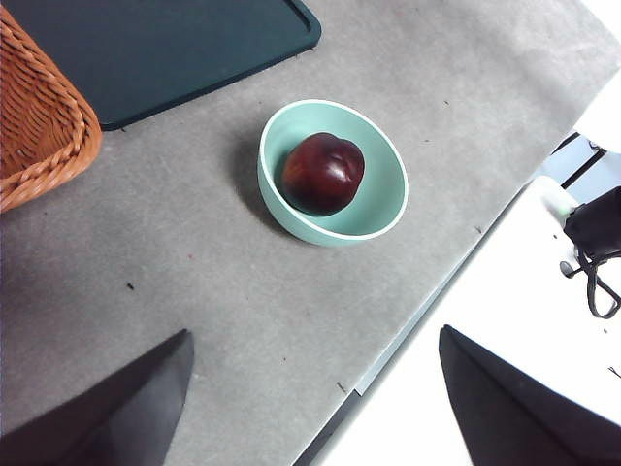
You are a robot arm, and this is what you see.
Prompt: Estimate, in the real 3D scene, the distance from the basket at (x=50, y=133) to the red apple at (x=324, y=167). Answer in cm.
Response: 17.2 cm

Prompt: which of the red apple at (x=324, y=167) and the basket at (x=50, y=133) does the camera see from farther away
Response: The red apple

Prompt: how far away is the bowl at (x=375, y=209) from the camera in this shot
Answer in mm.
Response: 354 mm

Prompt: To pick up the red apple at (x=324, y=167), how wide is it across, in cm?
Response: 5.8 cm

